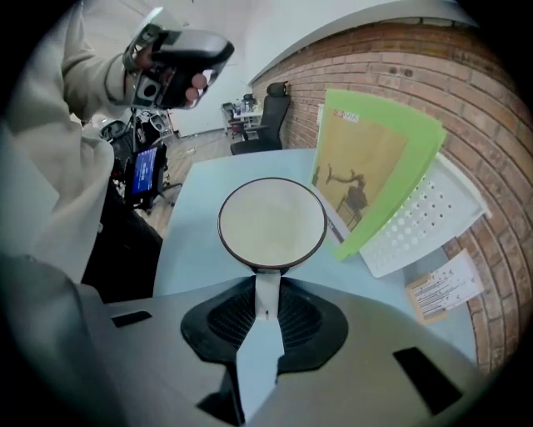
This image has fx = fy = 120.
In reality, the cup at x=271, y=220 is 8.3 centimetres wide.
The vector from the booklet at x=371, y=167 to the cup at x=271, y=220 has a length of 12.7 centimetres.
